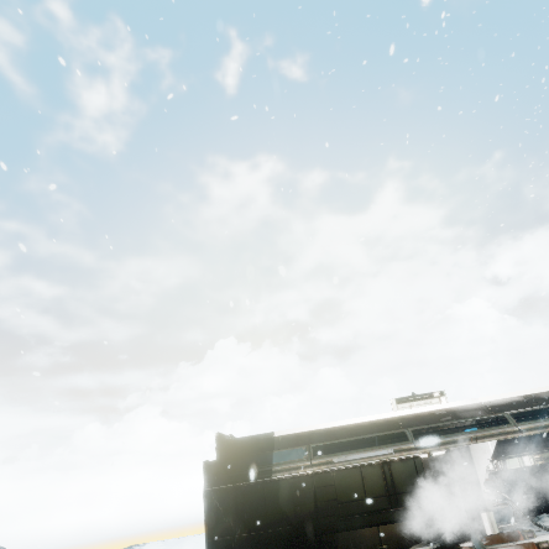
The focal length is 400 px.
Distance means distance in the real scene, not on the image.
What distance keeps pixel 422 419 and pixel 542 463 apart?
938 centimetres

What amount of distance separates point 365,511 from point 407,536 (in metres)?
1.41

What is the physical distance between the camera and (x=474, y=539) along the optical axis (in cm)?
1024

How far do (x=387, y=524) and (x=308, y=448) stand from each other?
11.7 ft

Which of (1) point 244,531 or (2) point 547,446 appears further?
(2) point 547,446

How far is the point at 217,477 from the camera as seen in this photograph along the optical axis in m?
13.1

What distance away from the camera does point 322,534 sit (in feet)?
37.2

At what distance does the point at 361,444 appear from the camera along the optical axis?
1748cm

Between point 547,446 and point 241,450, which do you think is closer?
point 241,450

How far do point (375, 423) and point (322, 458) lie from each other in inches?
129

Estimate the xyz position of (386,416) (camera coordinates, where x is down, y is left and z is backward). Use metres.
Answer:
(6.08, -4.72, -15.59)

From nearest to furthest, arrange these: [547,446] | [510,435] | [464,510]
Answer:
[464,510] < [510,435] < [547,446]

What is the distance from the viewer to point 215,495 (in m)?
12.3

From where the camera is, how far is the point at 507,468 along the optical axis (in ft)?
60.2

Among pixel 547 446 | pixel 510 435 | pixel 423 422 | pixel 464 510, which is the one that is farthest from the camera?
pixel 547 446

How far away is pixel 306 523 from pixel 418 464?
4049 millimetres

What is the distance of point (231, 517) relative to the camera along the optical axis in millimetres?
11957

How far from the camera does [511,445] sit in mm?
18773

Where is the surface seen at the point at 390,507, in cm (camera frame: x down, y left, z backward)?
(743, -365, -1141)

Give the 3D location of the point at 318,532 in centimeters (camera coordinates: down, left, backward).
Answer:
(813, -139, -1139)

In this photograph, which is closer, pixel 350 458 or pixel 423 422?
pixel 350 458

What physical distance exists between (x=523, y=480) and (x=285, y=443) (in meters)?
13.0

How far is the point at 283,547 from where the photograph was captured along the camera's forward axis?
11338 millimetres
